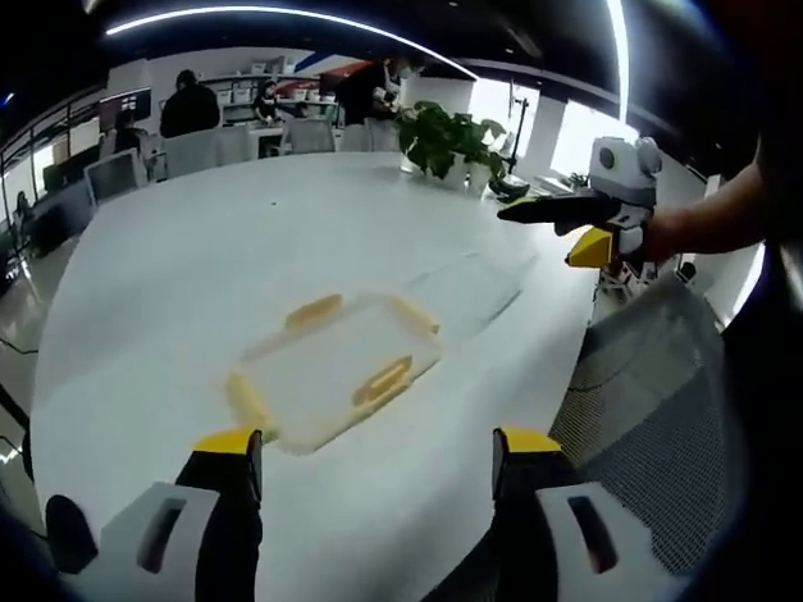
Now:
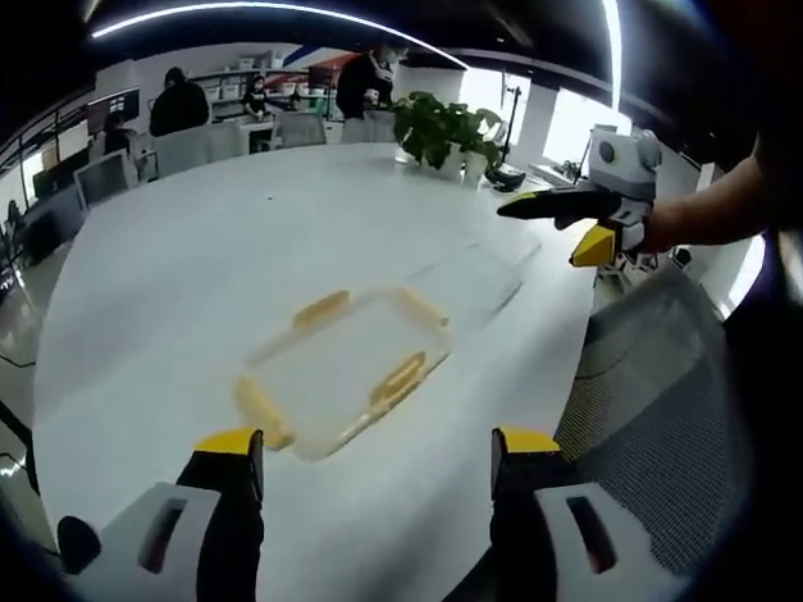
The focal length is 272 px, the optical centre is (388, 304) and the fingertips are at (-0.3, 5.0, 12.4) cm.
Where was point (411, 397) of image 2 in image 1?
[397, 400]
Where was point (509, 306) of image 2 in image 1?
[504, 315]
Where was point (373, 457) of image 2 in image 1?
[356, 456]
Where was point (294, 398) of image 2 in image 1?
[282, 396]
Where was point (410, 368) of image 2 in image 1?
[394, 371]
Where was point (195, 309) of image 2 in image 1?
[194, 308]
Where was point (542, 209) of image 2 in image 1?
[541, 213]
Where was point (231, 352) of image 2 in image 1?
[224, 351]
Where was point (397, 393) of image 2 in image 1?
[382, 396]
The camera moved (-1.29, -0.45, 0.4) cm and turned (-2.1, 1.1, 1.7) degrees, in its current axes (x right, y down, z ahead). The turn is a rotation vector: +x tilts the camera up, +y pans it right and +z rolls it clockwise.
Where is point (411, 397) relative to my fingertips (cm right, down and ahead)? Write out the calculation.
Same point in image 1: (397, 400)
Lens distortion: small
Without the rotation = (397, 400) rotated by (2.1, -1.1, -1.7) degrees = (394, 389)
Shift in x = 394 − 411 = -17 px
Pixels from centre = 394 − 388 = 6 px
Depth = (focal length × move right − pixels from centre × move ahead) / shift = (272 × (-1.29) − 6 × 0.4) / (-17) = (-350.88 − 2.4) / (-17) = -353.28 / (-17) = 20.8 cm
Right of the camera ≈ 1.8 cm
Down from the camera ≈ 7.4 cm
From the fingertips = (right, down, depth) − fingertips = (1.8, 7.4, 20.8) − (-0.3, 5.0, 12.4) = (2.1, 2.4, 8.4) cm
Between the fingers? no
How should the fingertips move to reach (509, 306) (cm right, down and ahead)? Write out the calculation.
Same point in image 1: (504, 315)
Lens distortion: too large to triangulate
Estimated depth ≈ 32.6 cm
Right of the camera ≈ 15.5 cm
Down from the camera ≈ 0.3 cm
From the fingertips = (right, down, depth) − fingertips = (15.5, 0.3, 32.6) − (-0.3, 5.0, 12.4) = (15.8, -4.7, 20.2) cm
Between the fingers? no
